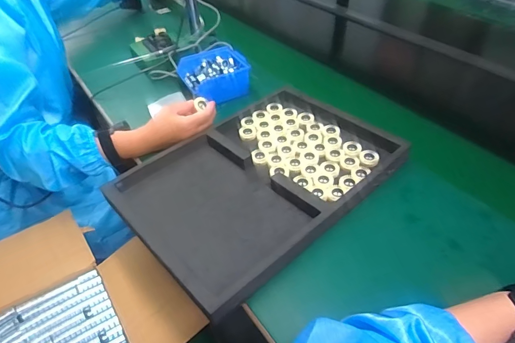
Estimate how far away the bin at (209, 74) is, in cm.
77.2
